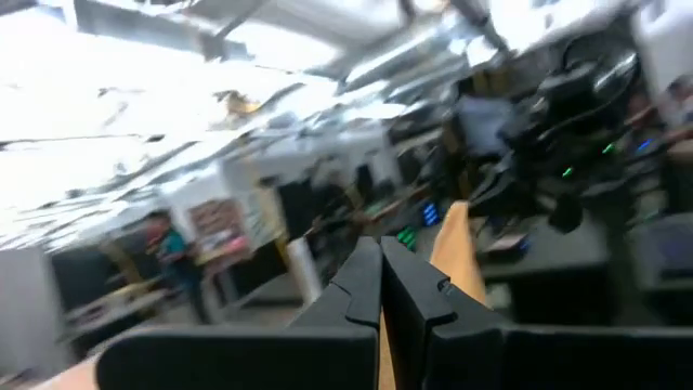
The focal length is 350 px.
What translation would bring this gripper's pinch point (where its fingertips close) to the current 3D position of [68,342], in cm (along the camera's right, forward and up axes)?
(-194.9, 228.5, -97.8)

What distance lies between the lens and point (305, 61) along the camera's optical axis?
444.9cm

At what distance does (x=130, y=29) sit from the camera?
333.0cm

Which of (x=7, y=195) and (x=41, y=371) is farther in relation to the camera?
(x=7, y=195)

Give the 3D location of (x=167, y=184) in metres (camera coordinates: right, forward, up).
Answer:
(-1.966, 3.768, 0.150)

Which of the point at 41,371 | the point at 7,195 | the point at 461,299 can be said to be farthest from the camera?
the point at 7,195

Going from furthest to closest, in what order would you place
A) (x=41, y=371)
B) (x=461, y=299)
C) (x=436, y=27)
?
(x=436, y=27) → (x=41, y=371) → (x=461, y=299)

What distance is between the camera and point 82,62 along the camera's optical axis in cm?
326.4

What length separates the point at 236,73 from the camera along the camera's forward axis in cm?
409.9

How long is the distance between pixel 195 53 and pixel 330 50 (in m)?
1.699

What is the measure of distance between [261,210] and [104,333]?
1994 millimetres

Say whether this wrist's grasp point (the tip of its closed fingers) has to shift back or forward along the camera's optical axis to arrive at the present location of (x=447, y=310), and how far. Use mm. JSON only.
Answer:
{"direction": "back", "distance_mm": 47}

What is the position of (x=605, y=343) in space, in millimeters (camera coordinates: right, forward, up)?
(26, 35, -15)

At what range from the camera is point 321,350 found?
1.39 inches

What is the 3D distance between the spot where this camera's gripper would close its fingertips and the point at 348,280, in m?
0.035

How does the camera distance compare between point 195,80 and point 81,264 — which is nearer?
point 81,264

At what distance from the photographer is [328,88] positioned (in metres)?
4.676

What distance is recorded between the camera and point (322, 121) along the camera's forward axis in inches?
187.54

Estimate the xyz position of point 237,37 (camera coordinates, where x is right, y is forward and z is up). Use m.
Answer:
(-1.290, 4.028, 1.863)

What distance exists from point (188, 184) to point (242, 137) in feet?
2.812

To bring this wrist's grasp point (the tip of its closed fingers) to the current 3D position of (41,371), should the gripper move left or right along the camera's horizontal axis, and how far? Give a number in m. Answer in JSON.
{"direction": "left", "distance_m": 2.114}

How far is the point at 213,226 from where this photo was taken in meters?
3.842

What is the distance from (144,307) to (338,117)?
3235mm

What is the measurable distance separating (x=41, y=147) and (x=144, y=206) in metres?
1.028

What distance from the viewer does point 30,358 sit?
2.368m

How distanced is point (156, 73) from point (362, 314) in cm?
433.5
